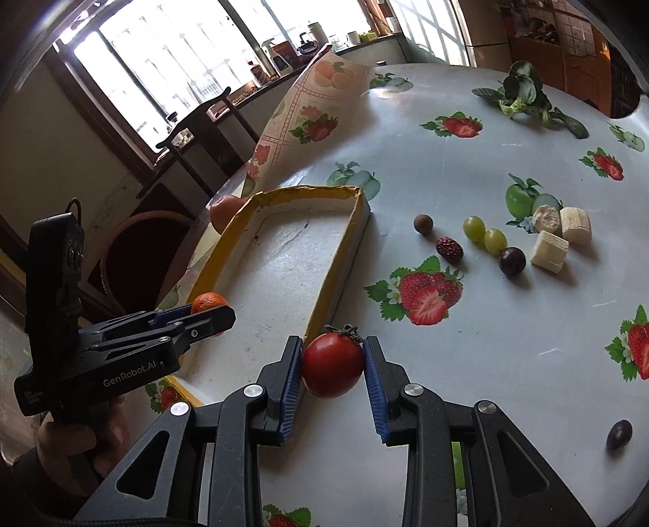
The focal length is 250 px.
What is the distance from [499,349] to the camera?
16.5 centimetres

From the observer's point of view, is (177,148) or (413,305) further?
(177,148)

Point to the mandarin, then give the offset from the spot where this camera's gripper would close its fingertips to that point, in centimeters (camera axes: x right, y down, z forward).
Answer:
(209, 302), offset (-10.0, -1.7, 5.8)

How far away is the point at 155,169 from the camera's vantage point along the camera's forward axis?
0.961 meters

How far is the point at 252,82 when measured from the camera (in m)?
1.008

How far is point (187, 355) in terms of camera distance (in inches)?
11.30

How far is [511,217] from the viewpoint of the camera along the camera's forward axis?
215mm

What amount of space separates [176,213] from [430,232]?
132.8 centimetres

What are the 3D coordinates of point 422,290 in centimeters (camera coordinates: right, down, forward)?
(8.6, 1.1, 22.5)

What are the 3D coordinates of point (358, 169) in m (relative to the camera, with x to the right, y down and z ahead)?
(0.040, -0.161, 0.339)

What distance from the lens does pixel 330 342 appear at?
0.352ft

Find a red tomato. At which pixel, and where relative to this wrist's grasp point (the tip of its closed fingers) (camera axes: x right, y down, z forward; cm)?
(334,365), offset (0.0, 0.0, -2.7)

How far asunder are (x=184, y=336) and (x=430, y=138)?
37.1cm

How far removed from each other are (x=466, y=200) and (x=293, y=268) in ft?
0.737

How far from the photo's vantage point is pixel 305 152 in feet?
1.352

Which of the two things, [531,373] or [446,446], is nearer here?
[446,446]

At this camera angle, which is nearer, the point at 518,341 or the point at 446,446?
the point at 446,446

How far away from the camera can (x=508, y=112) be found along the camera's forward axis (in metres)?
0.245

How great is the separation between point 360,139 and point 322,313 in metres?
0.293
